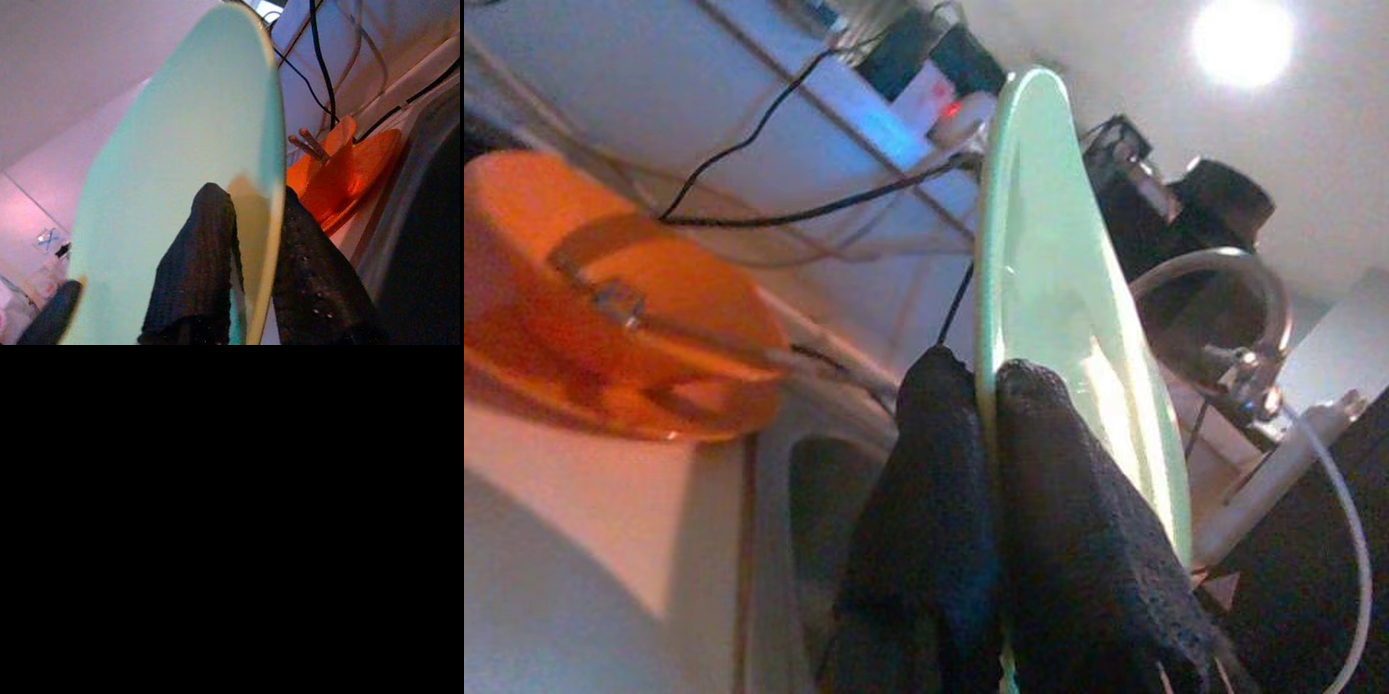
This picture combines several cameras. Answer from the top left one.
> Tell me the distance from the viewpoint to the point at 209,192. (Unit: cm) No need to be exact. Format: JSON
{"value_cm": 9}
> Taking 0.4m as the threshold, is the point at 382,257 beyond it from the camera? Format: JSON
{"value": false}
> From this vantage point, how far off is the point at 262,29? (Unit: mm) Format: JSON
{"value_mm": 91}
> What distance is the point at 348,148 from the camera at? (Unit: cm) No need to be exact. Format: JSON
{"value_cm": 33}
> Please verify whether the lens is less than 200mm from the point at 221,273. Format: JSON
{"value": true}
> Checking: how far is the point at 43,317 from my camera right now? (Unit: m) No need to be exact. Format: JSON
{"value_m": 0.20}
